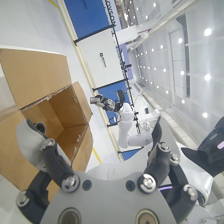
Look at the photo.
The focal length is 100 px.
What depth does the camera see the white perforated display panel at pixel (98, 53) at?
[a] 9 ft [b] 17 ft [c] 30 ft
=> a
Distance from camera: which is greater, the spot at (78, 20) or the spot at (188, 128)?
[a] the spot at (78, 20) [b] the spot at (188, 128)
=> b
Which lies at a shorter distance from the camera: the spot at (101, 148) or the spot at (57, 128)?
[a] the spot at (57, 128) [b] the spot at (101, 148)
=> a
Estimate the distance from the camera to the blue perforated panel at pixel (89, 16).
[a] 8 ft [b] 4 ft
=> a
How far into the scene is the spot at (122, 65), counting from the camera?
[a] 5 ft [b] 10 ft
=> b
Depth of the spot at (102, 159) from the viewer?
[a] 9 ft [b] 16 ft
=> a
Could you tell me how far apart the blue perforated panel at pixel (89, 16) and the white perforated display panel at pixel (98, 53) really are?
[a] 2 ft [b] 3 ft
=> b
